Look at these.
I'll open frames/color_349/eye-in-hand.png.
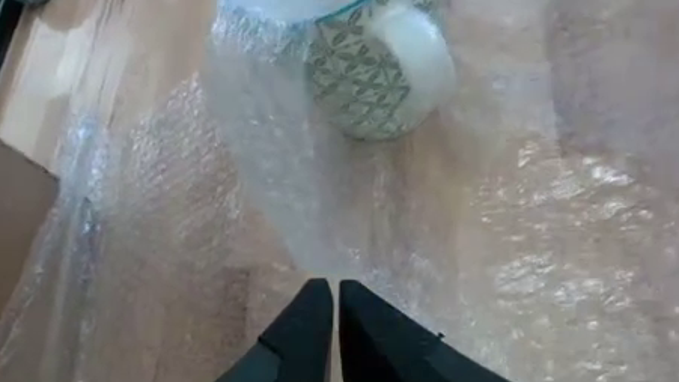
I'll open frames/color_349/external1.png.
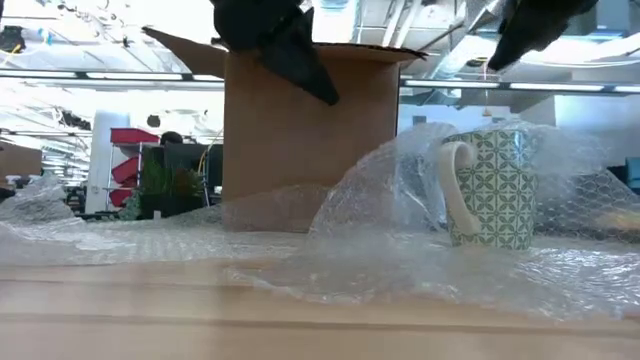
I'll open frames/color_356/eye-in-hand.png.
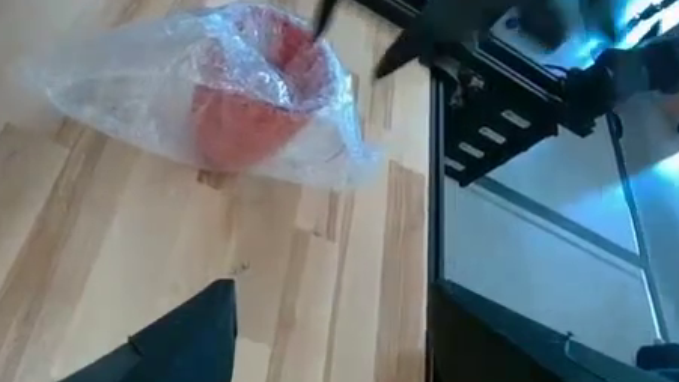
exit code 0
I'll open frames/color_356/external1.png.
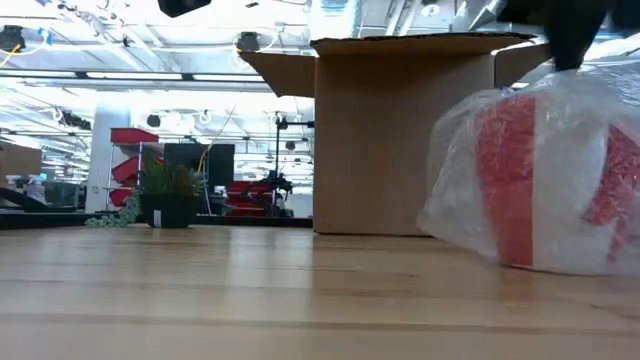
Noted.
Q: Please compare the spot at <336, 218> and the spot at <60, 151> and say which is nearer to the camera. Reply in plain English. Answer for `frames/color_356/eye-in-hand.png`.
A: Of the spot at <60, 151> and the spot at <336, 218>, the one nearer the lens is the spot at <60, 151>.
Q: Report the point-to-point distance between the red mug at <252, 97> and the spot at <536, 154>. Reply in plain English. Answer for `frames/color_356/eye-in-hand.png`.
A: Measured point to point, the red mug at <252, 97> and the spot at <536, 154> are 2189 mm apart.
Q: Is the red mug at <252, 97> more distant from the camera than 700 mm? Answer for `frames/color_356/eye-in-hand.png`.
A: No
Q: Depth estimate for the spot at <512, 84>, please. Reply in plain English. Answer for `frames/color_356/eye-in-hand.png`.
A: Looking through the camera, the spot at <512, 84> is about 676 mm away.
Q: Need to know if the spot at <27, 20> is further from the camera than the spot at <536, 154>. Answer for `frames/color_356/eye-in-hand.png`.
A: No
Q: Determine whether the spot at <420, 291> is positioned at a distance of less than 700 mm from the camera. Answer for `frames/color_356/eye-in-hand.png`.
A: Yes
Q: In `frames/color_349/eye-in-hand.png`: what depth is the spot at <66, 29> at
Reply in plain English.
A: The distance from the camera to the spot at <66, 29> is 461 mm.
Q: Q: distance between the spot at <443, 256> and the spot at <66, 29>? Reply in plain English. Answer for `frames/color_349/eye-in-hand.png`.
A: The distance from the spot at <443, 256> to the spot at <66, 29> is 431 mm.
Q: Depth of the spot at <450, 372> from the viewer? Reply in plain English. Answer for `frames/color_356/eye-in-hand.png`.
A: From the lens, the spot at <450, 372> is about 95 mm away.
